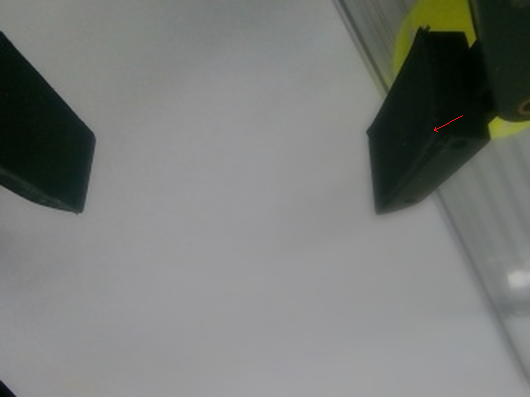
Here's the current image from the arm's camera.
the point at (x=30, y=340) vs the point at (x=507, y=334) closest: the point at (x=507, y=334)
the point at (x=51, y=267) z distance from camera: 34.4 centimetres
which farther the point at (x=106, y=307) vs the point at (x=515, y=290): the point at (x=106, y=307)
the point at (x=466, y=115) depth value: 6.6 centimetres
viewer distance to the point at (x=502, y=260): 21.3 centimetres
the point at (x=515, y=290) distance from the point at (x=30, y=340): 46.8 centimetres
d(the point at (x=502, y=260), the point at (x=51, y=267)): 37.2 centimetres
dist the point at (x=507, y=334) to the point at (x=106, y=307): 32.8 centimetres
